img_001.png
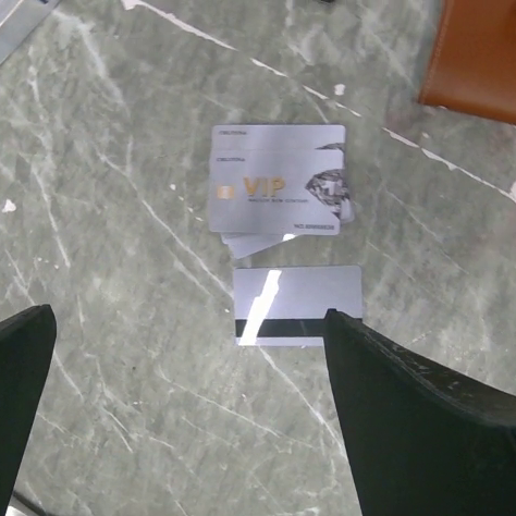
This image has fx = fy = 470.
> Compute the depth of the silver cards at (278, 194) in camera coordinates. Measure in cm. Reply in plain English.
Depth: 30.7 cm.
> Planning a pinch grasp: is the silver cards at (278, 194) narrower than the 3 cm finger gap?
no
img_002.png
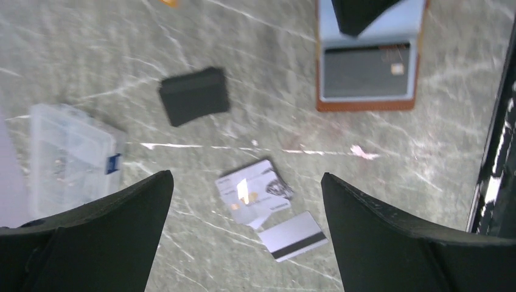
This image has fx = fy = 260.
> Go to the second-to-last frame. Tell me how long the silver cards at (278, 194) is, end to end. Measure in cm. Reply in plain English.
I'd guess 8.7 cm.
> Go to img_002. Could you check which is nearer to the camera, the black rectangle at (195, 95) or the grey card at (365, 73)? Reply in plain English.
The grey card is the nearer one.
